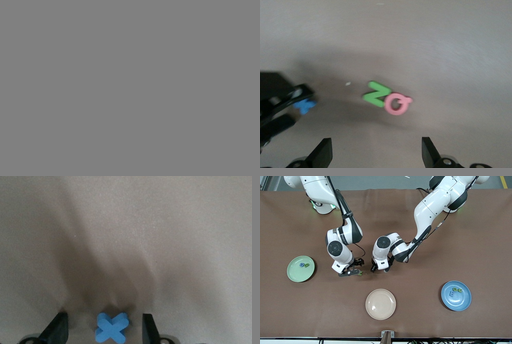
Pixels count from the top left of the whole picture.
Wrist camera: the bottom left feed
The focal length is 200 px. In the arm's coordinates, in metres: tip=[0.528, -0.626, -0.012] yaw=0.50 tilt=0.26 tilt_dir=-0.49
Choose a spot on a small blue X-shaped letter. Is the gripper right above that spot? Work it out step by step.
Small blue X-shaped letter: pixel (112, 328)
Going straight down, the gripper lands at: (104, 330)
Error right in the picture ≈ 0.005 m
Error up in the picture ≈ 0.011 m
Picture right, in the arm's axes = (cos(yaw), sin(yaw)) = (cos(0.50), sin(0.50)) = (0.878, 0.479)
Picture up, in the arm's axes = (-sin(yaw), cos(yaw)) = (-0.479, 0.878)
Move = error right · picture right + error up · picture up = 0.005 · (0.878, 0.479) + 0.011 · (-0.479, 0.878) = (-0.001, 0.012) m
New position = tip + move = (0.528, -0.626) + (-0.001, 0.012) = (0.527, -0.614) m
Length of the move = √((-0.001)² + 0.012²) = 0.012 m
Lined up (within 0.02 m)? 0.012 < 0.02, so yes
